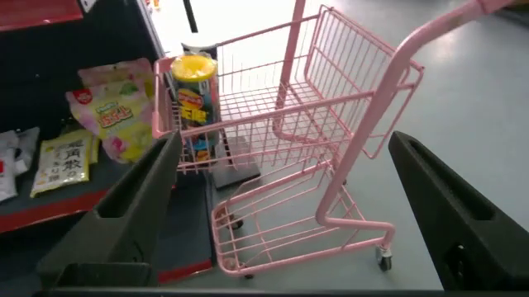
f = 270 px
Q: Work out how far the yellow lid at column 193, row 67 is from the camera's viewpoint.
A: 41.2 cm
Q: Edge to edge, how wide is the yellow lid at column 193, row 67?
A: 6.8 cm
